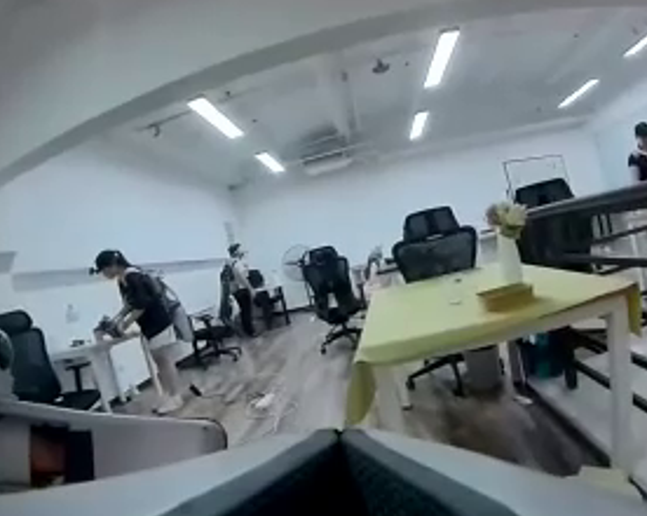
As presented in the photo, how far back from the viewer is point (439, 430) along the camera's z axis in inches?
66.58

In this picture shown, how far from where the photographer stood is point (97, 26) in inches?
72.23

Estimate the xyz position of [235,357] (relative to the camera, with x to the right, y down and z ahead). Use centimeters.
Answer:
(-118.4, 133.5, 458.8)

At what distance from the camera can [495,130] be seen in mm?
5180

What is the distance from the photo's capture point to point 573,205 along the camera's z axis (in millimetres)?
1164

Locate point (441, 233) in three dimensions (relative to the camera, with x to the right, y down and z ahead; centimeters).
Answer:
(68.9, -14.5, 198.9)

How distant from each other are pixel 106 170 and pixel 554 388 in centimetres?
493.2

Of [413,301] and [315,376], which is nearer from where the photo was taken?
[413,301]

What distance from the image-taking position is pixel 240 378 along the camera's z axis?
355.6cm

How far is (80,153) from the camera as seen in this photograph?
11.825ft

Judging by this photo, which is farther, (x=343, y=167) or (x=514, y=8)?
(x=343, y=167)

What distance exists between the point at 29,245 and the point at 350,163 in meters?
4.430

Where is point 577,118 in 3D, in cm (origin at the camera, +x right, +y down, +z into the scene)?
(428.5, -238.3, 496.2)

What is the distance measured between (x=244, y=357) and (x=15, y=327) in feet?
9.035

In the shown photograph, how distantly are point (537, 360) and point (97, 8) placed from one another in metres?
3.466

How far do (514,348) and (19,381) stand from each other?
3.507 m

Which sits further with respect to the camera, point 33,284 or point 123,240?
point 123,240

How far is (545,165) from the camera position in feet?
13.161

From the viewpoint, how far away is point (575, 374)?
1435 mm

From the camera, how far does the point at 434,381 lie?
2.327 meters

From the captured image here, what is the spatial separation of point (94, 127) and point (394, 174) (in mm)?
4372

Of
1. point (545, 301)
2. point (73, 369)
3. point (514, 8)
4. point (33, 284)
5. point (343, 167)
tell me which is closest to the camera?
point (545, 301)

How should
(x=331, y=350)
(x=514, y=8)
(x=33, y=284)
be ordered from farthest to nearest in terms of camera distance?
(x=331, y=350) → (x=33, y=284) → (x=514, y=8)
